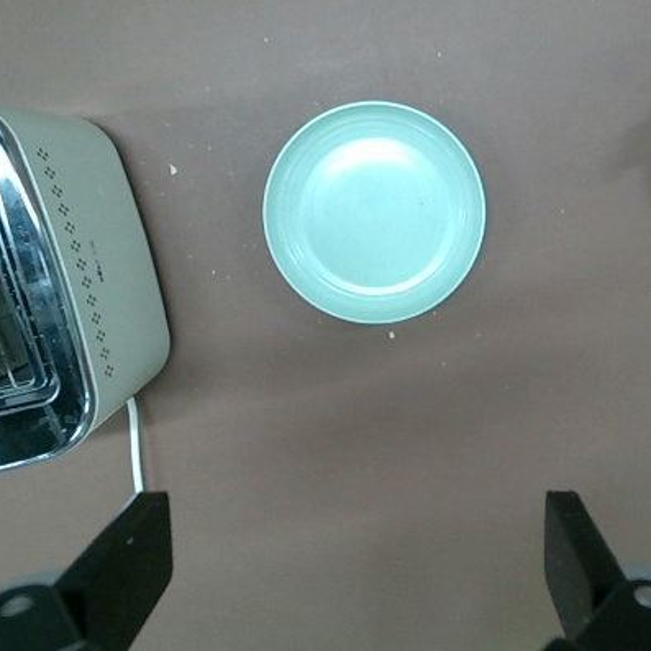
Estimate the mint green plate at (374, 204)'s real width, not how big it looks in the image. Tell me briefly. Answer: The mint green plate at (374, 204) is roughly 0.20 m across.
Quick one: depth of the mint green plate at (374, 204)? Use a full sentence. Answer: The camera depth at the mint green plate at (374, 204) is 0.58 m.
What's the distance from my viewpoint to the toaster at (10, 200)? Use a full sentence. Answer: The distance between the camera and the toaster at (10, 200) comes out to 0.40 m.
